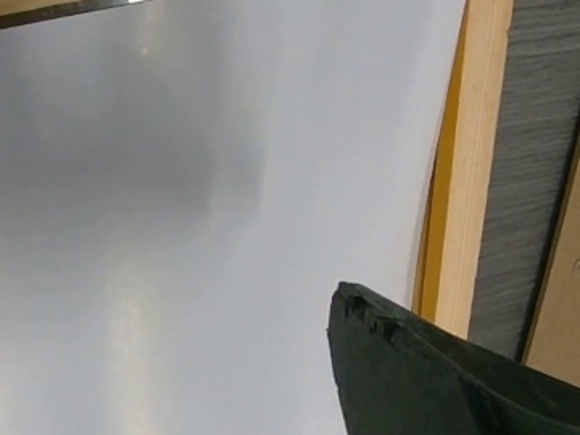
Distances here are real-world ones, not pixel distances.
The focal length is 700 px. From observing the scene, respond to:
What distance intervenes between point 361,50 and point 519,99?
2.91 inches

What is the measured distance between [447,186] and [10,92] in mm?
124

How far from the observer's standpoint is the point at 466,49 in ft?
0.62

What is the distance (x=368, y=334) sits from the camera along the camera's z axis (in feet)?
0.42

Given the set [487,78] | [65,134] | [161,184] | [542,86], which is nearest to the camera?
[65,134]

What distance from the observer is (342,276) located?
21.9 centimetres

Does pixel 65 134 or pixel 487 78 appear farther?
pixel 487 78

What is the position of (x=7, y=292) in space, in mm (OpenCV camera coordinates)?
(-69, 18, 161)

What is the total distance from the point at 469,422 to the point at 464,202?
12.7 cm

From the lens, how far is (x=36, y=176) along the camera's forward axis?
15.3 cm

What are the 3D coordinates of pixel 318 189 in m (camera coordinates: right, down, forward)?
(0.007, -0.008, 0.198)

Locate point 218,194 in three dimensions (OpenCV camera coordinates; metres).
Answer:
(-0.019, -0.006, 0.182)

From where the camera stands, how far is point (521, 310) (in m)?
0.28

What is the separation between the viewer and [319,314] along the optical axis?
0.728 feet

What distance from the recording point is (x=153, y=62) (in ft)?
0.51

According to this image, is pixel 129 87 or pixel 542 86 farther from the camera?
pixel 542 86

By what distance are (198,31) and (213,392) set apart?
11.0 centimetres

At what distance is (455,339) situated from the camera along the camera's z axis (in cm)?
11.5

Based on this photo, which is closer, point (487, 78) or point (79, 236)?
point (79, 236)

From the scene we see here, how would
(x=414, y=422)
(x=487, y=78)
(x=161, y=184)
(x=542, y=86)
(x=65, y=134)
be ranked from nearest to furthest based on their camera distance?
(x=414, y=422) → (x=65, y=134) → (x=161, y=184) → (x=487, y=78) → (x=542, y=86)

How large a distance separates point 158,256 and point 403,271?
0.08 m

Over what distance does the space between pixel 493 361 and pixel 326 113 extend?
95 millimetres

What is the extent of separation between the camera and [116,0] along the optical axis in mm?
140
